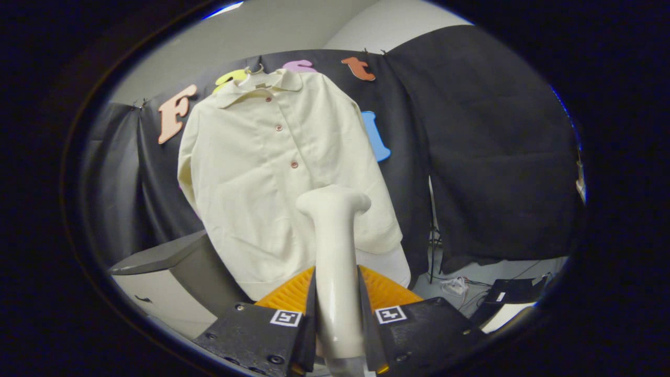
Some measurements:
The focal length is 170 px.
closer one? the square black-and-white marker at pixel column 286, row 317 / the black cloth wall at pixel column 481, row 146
square black-and-white marker
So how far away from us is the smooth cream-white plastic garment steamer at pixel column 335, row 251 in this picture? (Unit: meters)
0.127
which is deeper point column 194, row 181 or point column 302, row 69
point column 302, row 69
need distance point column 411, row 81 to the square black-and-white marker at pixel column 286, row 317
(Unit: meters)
1.243
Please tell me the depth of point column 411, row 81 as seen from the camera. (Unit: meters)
0.779
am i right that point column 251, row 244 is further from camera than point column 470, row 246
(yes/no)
No.
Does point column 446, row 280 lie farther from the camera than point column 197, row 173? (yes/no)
Yes.
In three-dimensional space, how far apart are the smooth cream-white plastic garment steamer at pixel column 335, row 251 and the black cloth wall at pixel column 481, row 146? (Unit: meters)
0.929
